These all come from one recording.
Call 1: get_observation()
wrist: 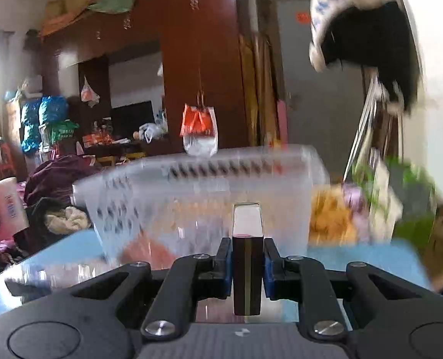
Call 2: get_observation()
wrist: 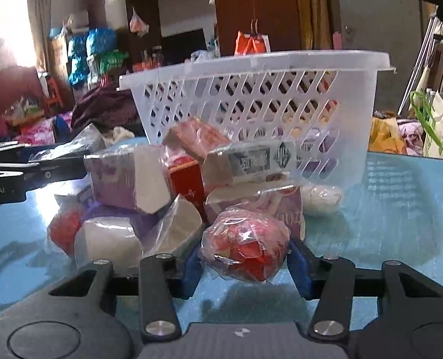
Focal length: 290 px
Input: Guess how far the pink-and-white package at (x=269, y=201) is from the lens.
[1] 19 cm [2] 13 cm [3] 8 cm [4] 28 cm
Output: [1] 19 cm
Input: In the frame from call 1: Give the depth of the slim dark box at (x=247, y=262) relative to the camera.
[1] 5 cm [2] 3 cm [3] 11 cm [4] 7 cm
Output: [3] 11 cm
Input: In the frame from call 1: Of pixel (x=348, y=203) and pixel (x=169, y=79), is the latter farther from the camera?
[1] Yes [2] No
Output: [1] Yes
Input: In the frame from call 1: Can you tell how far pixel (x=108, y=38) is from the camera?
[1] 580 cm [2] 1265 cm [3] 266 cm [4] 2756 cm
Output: [3] 266 cm
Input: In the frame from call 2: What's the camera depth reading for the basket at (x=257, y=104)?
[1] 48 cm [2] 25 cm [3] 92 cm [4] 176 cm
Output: [2] 25 cm
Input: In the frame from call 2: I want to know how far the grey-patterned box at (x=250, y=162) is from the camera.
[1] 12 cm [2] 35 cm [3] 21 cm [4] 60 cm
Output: [3] 21 cm
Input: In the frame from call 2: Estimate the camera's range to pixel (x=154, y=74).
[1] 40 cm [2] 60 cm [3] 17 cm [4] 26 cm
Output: [4] 26 cm
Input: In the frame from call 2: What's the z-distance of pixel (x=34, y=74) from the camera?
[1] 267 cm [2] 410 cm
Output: [1] 267 cm
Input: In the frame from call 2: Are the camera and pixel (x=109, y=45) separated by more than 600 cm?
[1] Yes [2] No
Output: [2] No
